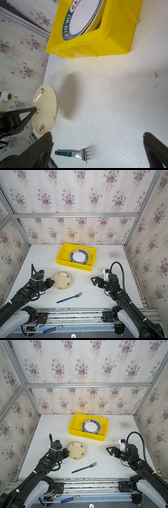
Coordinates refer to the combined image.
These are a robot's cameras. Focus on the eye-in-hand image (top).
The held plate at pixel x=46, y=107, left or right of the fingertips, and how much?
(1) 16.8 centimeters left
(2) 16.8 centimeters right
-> 1
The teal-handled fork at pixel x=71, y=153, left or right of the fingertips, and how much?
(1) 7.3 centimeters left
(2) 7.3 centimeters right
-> 1
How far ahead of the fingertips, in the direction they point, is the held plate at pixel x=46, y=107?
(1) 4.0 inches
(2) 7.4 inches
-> 2
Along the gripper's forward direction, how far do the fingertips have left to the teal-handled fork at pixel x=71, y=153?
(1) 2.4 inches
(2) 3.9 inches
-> 2
